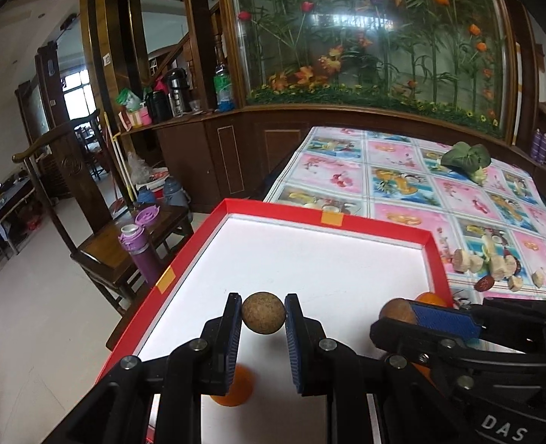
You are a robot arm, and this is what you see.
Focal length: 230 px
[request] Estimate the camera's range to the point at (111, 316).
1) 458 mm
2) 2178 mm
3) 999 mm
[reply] 3
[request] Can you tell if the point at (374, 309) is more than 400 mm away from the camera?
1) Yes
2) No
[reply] 2
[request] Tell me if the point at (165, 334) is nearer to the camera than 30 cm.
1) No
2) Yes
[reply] 2
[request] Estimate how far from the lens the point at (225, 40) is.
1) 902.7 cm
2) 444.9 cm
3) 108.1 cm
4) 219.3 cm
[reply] 3
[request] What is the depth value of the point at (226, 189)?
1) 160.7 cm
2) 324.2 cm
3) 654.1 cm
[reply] 1
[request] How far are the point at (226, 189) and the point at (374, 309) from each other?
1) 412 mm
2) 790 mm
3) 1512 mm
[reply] 3
